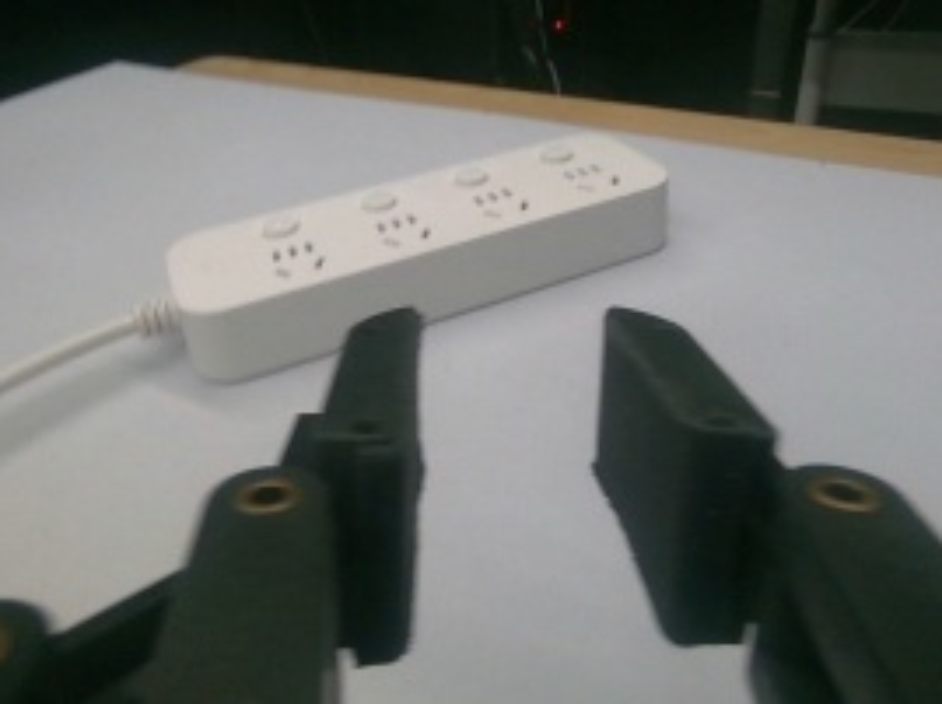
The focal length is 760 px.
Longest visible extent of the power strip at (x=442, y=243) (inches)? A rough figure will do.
8 in
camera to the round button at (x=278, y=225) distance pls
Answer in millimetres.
306 mm
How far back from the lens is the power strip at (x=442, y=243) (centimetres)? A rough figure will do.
29 cm
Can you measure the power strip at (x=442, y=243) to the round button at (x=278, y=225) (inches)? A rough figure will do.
3 in
